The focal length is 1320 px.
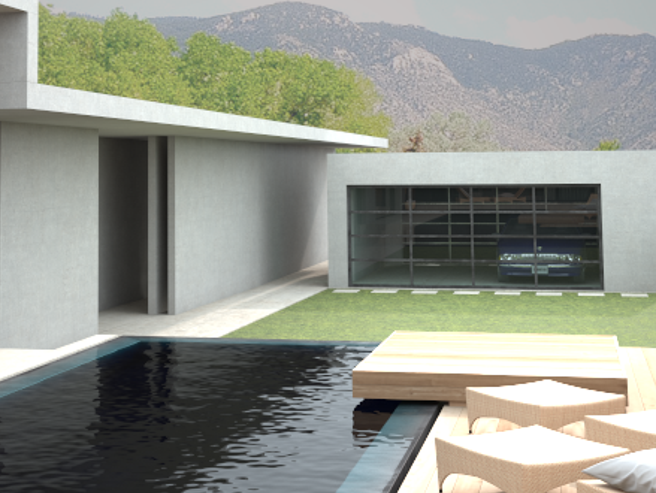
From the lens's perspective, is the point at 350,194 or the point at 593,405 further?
the point at 350,194

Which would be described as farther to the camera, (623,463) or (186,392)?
(186,392)

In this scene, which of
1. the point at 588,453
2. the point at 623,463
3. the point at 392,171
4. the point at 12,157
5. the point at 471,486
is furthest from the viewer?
the point at 392,171

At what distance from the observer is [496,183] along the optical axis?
27.2 m

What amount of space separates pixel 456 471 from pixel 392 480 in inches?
22.6

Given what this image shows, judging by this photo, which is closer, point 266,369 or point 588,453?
point 588,453

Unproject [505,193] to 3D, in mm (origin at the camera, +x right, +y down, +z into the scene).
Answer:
(3608, -1100, 27288)

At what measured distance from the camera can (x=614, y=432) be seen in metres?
7.94

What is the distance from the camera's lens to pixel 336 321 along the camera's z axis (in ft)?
70.3

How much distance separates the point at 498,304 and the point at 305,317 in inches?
164

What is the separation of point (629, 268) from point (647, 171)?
1945 mm

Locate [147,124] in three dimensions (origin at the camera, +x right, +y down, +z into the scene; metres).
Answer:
(-2.34, -1.56, 16.97)

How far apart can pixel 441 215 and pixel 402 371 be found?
17478 millimetres

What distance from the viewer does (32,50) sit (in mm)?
12337

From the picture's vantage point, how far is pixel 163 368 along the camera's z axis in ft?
39.6

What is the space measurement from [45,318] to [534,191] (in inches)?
516

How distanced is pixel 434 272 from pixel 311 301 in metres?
3.60

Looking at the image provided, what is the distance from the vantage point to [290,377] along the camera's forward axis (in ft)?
38.0

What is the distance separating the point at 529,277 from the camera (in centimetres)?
2730

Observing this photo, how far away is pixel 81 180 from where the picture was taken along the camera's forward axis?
1786 cm

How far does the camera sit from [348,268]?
27.9m

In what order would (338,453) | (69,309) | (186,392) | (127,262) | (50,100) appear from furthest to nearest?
(127,262), (69,309), (50,100), (186,392), (338,453)

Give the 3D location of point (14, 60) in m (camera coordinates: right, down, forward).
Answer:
(-2.97, -1.74, 12.26)
